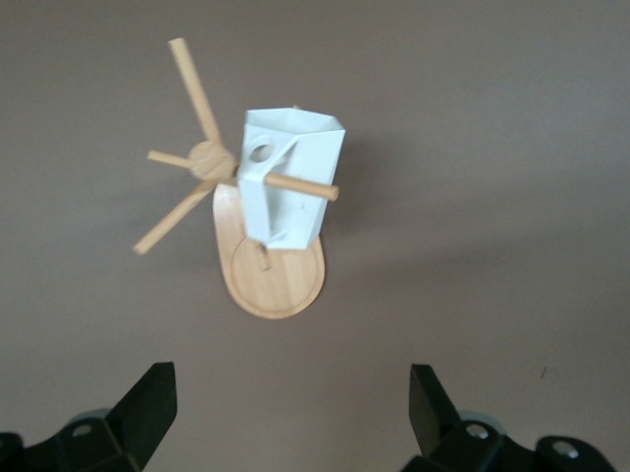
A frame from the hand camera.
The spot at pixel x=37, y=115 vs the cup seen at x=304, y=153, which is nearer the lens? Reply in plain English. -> The nearer to the camera, of the spot at pixel x=37, y=115 and the cup seen at x=304, y=153, is the cup seen at x=304, y=153.
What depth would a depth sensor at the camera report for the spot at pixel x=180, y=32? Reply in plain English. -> In this image, the depth of the spot at pixel x=180, y=32 is roughly 52.1 centimeters.
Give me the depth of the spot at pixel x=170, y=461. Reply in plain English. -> The distance between the camera and the spot at pixel x=170, y=461 comes out to 57.0 centimeters.
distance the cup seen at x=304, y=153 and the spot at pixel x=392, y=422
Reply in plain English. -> The cup seen at x=304, y=153 and the spot at pixel x=392, y=422 are 45.3 centimeters apart.
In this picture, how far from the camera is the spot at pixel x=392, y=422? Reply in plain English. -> In camera coordinates, the spot at pixel x=392, y=422 has a depth of 57.6 centimeters.
